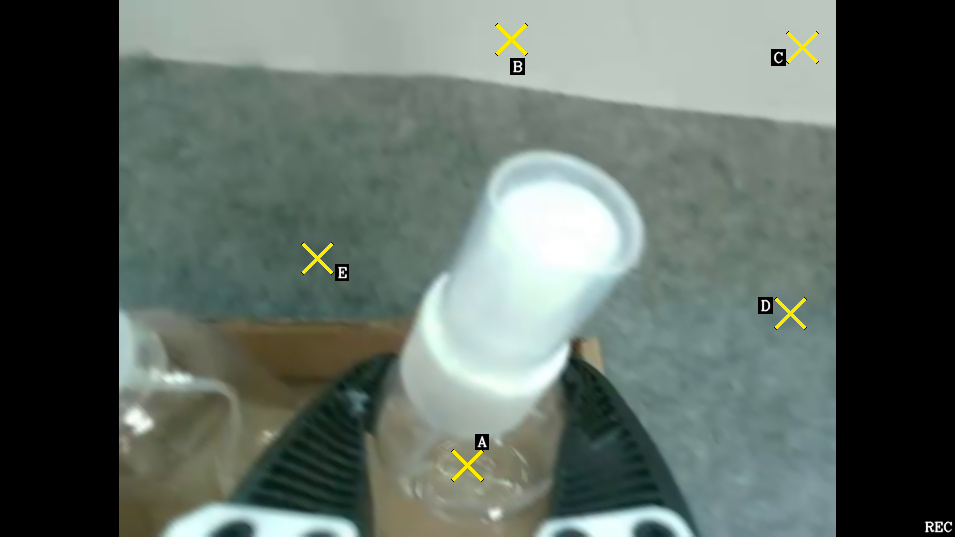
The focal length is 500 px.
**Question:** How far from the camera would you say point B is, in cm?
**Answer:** 25.0

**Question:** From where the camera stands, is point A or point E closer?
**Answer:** point A

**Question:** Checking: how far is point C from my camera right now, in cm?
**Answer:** 23.0

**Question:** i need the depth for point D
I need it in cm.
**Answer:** 21.1

